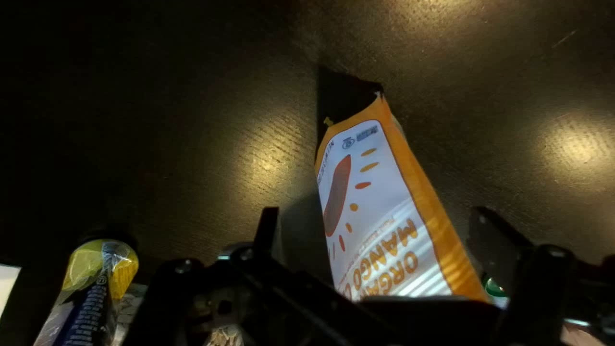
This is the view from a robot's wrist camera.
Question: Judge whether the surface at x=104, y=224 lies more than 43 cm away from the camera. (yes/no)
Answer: No.

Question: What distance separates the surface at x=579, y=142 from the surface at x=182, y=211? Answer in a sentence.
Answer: The surface at x=182, y=211 lies at a distance from the surface at x=579, y=142 of about 35.6 cm.

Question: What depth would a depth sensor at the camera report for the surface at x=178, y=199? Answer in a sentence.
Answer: The camera is separated from the surface at x=178, y=199 by 30.0 cm.

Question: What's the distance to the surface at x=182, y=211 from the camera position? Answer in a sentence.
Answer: Seen from the camera, the surface at x=182, y=211 lies at a depth of 31.0 cm.

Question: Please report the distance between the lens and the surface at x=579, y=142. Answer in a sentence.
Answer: The distance between the camera and the surface at x=579, y=142 comes out to 31.3 cm.

